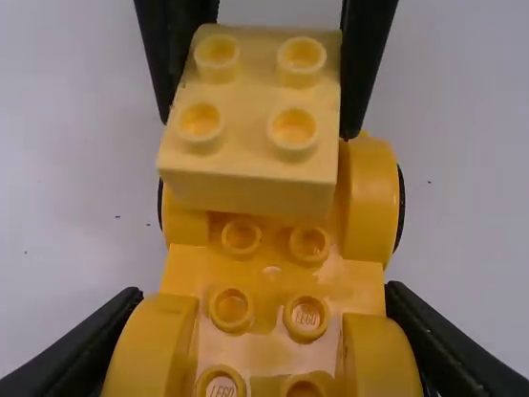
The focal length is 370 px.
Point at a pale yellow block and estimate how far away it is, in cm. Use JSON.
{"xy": [249, 143], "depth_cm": 6.7}
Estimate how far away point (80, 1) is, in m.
0.183
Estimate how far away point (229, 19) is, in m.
0.170
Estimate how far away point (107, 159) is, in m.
0.133
